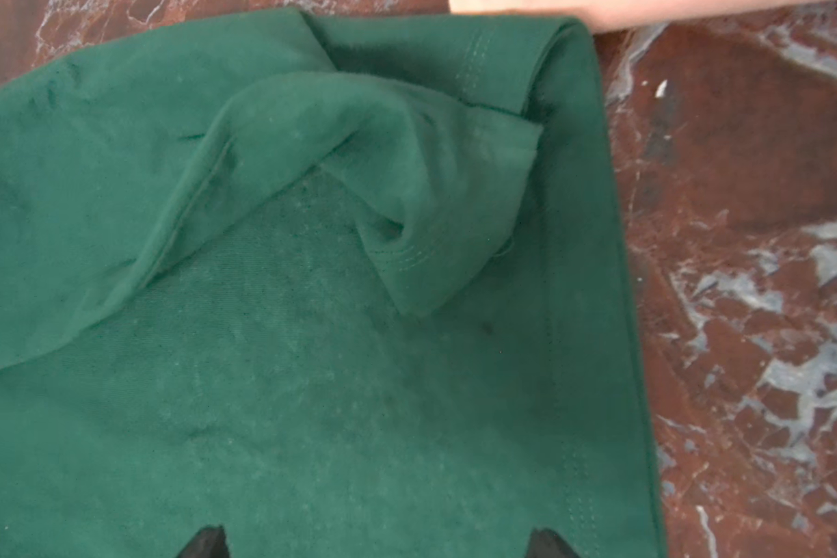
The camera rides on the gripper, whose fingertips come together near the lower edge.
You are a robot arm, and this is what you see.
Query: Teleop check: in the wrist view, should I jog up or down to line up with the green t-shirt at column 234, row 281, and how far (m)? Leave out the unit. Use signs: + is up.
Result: 0.004
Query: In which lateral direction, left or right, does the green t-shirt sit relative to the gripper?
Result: left
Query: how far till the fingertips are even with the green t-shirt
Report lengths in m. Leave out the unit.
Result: 0.108
